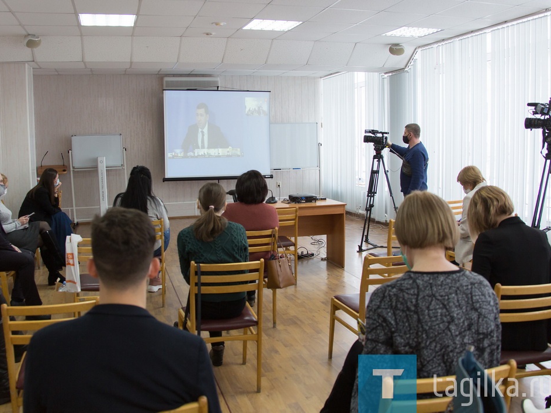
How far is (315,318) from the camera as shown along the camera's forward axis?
4.18 metres

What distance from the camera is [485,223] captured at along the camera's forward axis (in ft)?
8.44

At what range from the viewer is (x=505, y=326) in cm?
244

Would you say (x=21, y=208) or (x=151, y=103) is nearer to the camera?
(x=21, y=208)

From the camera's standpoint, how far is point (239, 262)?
299 cm

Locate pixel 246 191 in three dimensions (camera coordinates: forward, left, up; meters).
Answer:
(3.90, 0.23, 0.12)

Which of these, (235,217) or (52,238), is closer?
(235,217)

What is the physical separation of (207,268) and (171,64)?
5.22m

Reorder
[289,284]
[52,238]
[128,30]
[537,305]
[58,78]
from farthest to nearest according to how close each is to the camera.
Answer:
[58,78] > [128,30] > [52,238] > [289,284] > [537,305]

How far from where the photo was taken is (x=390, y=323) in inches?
61.5

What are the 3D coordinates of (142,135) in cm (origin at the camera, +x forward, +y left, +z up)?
(927, 249, 134)

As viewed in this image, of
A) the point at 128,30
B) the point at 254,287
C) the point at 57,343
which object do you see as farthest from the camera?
the point at 128,30

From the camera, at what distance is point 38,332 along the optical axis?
119 centimetres

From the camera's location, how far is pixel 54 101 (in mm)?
8820

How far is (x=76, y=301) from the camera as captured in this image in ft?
8.66

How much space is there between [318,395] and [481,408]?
1931 mm

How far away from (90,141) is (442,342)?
27.0 feet

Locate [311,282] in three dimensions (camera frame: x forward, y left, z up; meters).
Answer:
(5.24, -0.38, -0.80)

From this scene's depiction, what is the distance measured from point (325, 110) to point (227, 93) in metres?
2.36

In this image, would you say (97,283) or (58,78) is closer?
(97,283)

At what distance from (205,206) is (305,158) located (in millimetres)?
6993

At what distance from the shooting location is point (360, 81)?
359 inches

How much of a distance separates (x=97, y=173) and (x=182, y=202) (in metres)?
1.66
